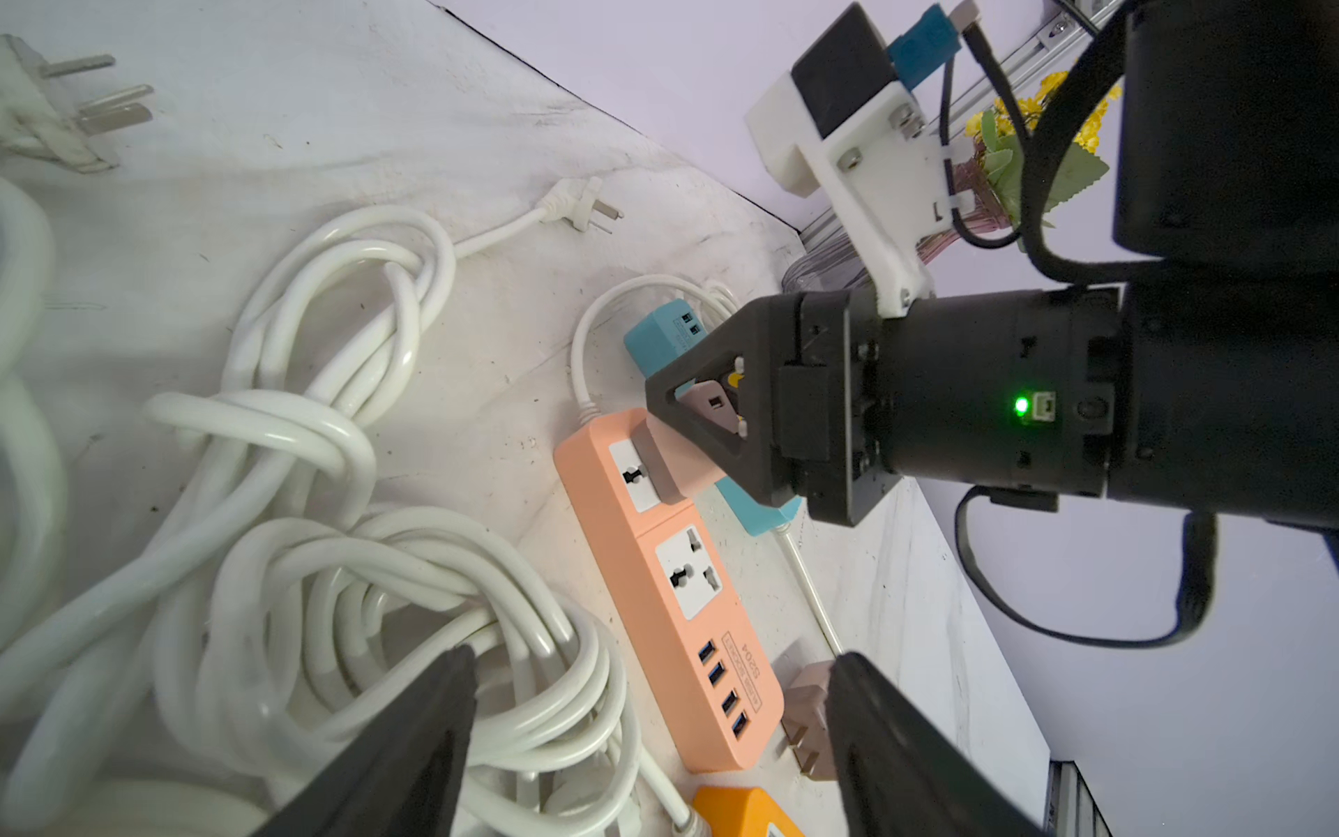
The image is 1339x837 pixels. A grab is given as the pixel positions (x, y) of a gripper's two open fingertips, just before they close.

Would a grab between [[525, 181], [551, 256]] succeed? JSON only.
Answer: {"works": false, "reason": "slips"}

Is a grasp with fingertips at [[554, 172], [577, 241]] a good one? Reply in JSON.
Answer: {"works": true}

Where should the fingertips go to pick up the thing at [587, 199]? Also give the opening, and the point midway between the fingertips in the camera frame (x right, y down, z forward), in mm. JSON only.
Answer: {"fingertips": [[557, 177], [573, 234]], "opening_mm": 49, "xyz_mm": [-65, -135, 326]}

